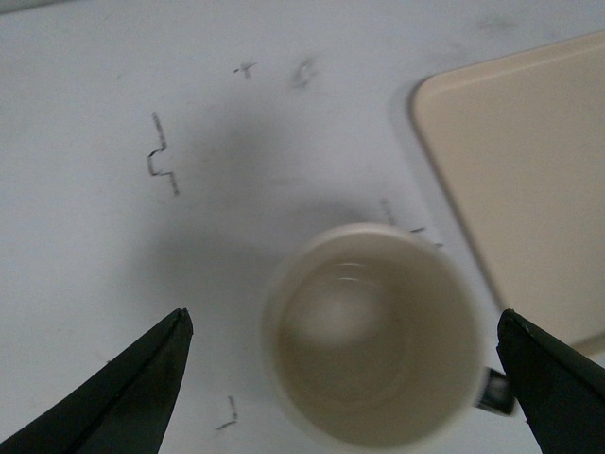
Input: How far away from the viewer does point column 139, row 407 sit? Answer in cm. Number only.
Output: 7.5
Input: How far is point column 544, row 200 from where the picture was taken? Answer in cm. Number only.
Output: 26.5
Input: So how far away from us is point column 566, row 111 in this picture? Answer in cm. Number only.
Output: 28.9
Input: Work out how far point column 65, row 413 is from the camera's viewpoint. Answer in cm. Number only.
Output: 6.4
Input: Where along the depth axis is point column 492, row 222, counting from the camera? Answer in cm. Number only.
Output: 25.8
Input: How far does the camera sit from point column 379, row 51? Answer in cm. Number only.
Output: 30.3
